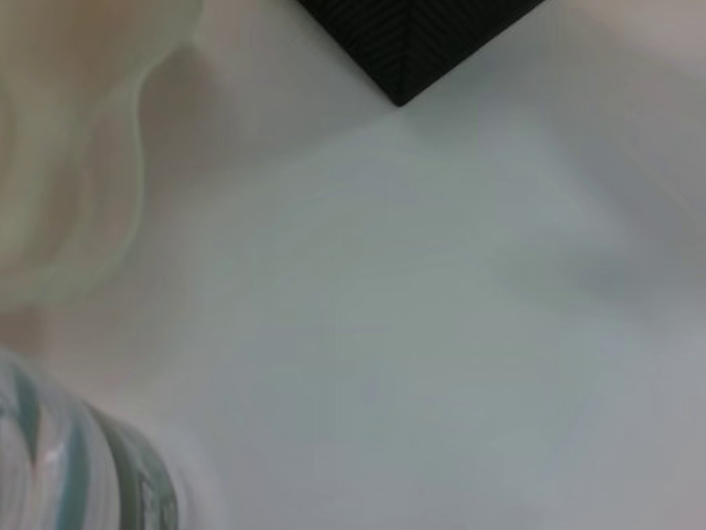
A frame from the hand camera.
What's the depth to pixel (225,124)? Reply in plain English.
26.6cm or so.
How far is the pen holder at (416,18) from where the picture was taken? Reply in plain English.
It's roughly 22.9cm from the lens.
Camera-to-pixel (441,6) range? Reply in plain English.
Close to 23.3cm.
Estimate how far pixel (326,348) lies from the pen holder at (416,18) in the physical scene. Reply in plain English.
It's about 9.7cm.
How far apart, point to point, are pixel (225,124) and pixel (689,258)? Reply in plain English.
My estimate is 15.0cm.
